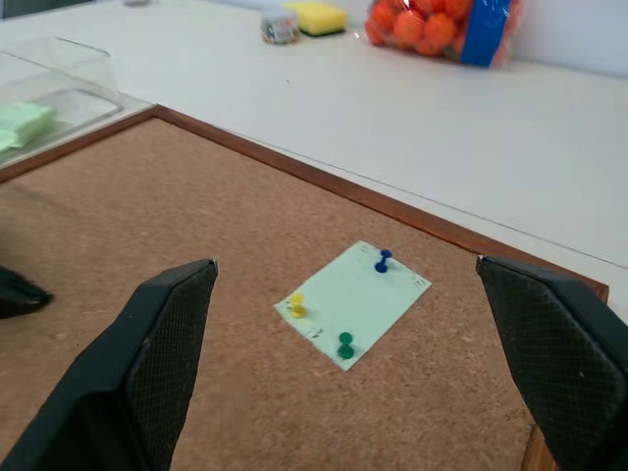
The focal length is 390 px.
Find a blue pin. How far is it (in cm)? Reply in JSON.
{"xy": [382, 261], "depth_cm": 21.9}
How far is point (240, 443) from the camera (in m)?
0.151
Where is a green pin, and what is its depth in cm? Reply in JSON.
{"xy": [346, 346], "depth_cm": 18.2}
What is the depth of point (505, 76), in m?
0.490
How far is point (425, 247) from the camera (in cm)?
23.7
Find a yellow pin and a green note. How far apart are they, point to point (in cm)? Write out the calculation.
Yellow pin: at (296, 306), depth: about 19.9 cm
Green note: at (350, 302), depth: about 20.3 cm
Gap in the image plane: about 2.8 cm
Depth gap = 20.3 - 19.9 = 0.4 cm
Straight-line distance = sqrt(gap in the image plane^2 + depth gap^2) = sqrt(2.8^2 + 0.4^2) = 2.8 cm
